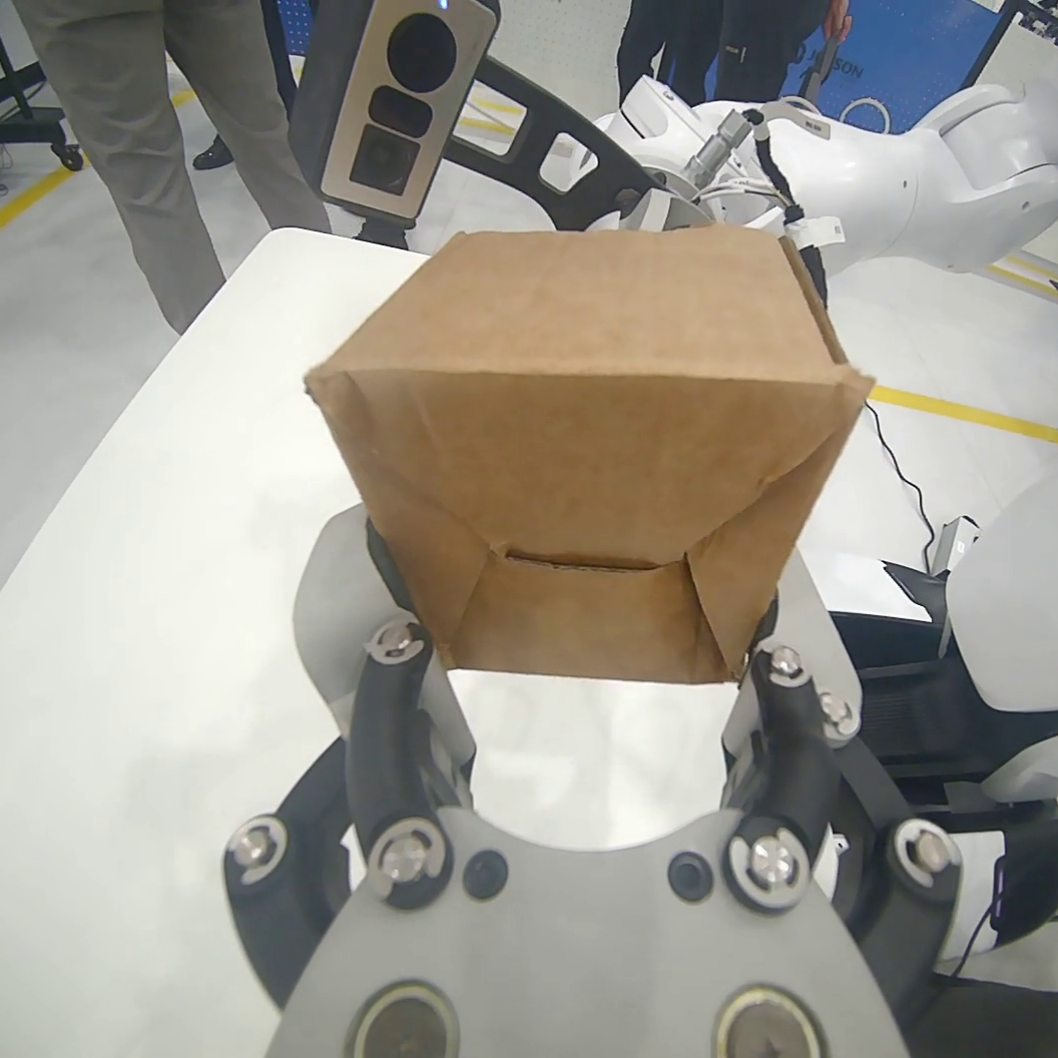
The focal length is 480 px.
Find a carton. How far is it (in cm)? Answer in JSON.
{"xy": [582, 399], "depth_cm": 6.9}
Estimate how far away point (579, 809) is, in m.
0.312
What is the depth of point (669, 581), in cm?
10.0
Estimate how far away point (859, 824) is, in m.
0.077
